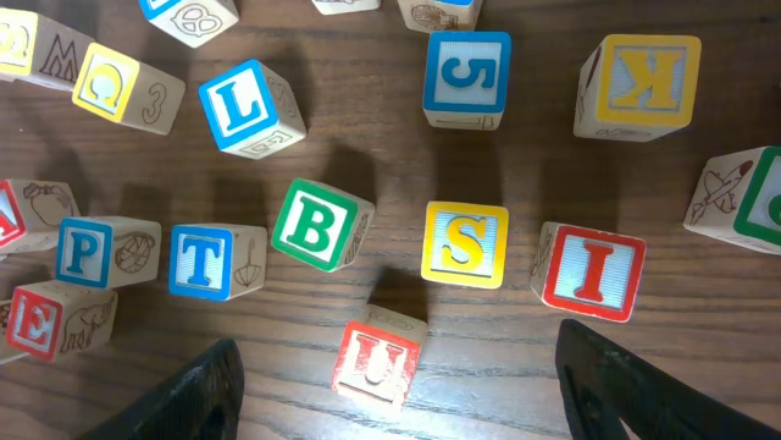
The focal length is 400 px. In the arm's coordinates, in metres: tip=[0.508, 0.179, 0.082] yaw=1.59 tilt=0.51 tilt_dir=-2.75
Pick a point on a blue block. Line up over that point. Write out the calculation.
Blue block: pixel (201, 245)
Going straight down, the gripper lands at: (425, 304)
Error right in the image: about -0.093 m
Error up in the image: about 0.026 m
Image right, in the arm's axes = (cos(yaw), sin(yaw)) = (cos(1.59), sin(1.59)) = (-0.019, 1.000)
Image up, in the arm's axes = (-sin(yaw), cos(yaw)) = (-1.000, -0.019)
Move = error right * image right + error up * image up = -0.093 * (-0.019, 1.000) + 0.026 * (-1.000, -0.019) = (-0.024, -0.093) m
Goal = tip + move = (0.508, 0.179) + (-0.024, -0.093) = (0.484, 0.086) m
Distance to move = sqrt((-0.024)^2 + (-0.093)^2) = 0.096 m
Already lined up (within 0.02 m)? 0.096 >= 0.02, so no
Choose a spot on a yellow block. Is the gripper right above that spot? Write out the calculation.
Yellow block: pixel (465, 242)
Going straight down, the gripper lands at: (425, 304)
Error right in the image: about 0.018 m
Error up in the image: about 0.029 m
Image right, in the arm's axes = (cos(yaw), sin(yaw)) = (cos(1.59), sin(1.59)) = (-0.019, 1.000)
Image up, in the arm's axes = (-sin(yaw), cos(yaw)) = (-1.000, -0.019)
Move = error right * image right + error up * image up = 0.018 * (-0.019, 1.000) + 0.029 * (-1.000, -0.019) = (-0.029, 0.017) m
Goal = tip + move = (0.508, 0.179) + (-0.029, 0.017) = (0.479, 0.196) m
Distance to move = sqrt((-0.029)^2 + 0.017^2) = 0.034 m
Lined up (within 0.02 m)? 0.034 >= 0.02, so no
